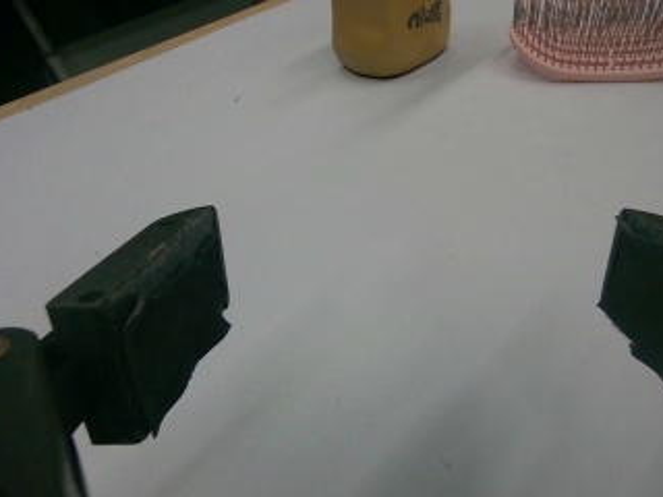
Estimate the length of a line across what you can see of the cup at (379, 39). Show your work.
Actual size: about 8.0 cm
Edge pixels: (332, 39), (448, 39)
Size in the image = 448 - 332 = 116 px
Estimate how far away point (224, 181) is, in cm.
23.9
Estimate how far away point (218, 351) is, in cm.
16.1
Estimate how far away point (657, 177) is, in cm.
20.0
